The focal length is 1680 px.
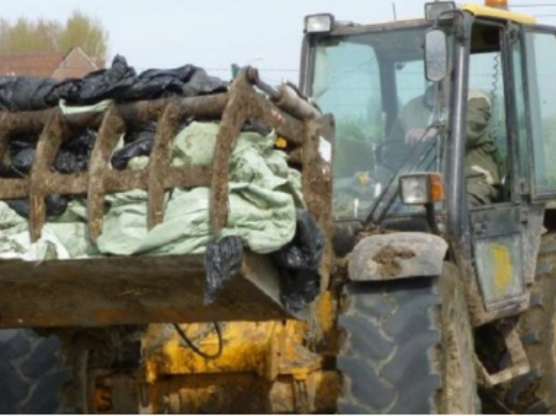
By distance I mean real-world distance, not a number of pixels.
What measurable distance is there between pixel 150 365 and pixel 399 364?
1257 mm

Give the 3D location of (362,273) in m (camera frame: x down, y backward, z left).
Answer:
(0.29, -7.47, -0.37)

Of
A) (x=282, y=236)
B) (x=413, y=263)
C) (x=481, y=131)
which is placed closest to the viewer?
(x=282, y=236)

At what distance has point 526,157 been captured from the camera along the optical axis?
30.2 ft

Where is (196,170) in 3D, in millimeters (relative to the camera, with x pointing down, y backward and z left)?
(-140, -6239, 302)

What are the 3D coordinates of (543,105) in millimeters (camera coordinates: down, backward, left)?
(-583, -9610, -1501)

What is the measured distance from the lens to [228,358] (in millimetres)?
7729

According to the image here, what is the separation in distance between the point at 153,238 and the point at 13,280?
64 centimetres

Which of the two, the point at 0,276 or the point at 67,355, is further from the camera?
the point at 67,355

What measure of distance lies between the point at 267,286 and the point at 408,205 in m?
2.06

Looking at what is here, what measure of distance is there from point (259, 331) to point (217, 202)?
1.69 metres

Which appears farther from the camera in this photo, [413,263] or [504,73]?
[504,73]

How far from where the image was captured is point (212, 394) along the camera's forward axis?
7870 mm

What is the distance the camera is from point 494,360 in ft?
29.8

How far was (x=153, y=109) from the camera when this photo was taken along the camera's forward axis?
21.3ft

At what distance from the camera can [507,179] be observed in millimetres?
9094

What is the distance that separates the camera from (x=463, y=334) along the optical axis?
310 inches

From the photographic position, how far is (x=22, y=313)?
6705 millimetres

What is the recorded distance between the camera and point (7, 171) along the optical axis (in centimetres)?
665

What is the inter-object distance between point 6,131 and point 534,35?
12.6ft

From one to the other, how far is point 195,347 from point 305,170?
4.79 ft

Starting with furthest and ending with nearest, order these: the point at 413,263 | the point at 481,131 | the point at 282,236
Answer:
the point at 481,131, the point at 413,263, the point at 282,236

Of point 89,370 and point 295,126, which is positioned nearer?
point 295,126
